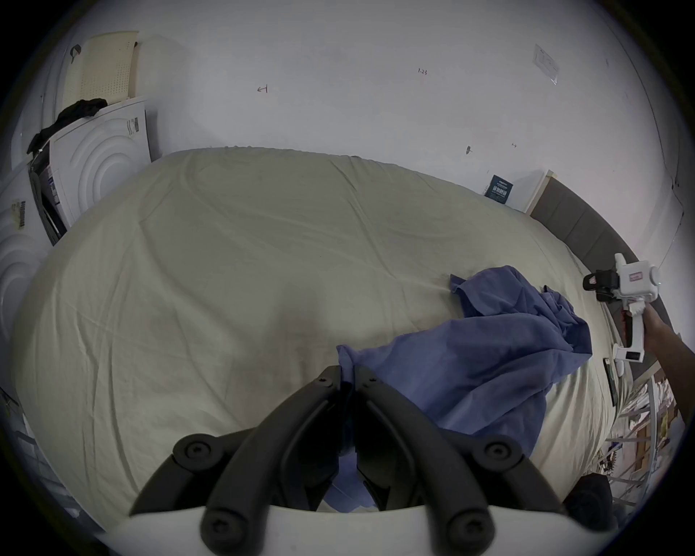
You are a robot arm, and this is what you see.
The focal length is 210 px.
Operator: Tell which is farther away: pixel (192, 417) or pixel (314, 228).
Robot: pixel (314, 228)
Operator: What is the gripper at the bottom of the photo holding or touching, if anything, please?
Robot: It appears to be gripping an edge of the blue cloth.
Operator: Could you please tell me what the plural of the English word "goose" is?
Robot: The plural of "goose" is "geese".
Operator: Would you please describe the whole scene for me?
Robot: A bed with a pale, wrinkled sheet fills most of the view, and a crumpled blue fabric lies on it near the dark gripper jaws. On the right, a hand holds a white and black device near a grey headboard. White panels with circular designs stand on the left, in front of a plain white wall.
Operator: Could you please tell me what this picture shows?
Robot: It shows a wide-angle view from a gripper over a bed with a pale sheet and a crumpled blue cloth, with a white wall behind.
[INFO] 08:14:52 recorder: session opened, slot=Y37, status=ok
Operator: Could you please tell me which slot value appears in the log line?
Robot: The slot value is Y37.
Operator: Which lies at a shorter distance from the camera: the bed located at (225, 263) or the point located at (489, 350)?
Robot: the point located at (489, 350)
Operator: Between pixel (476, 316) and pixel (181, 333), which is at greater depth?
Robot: pixel (476, 316)
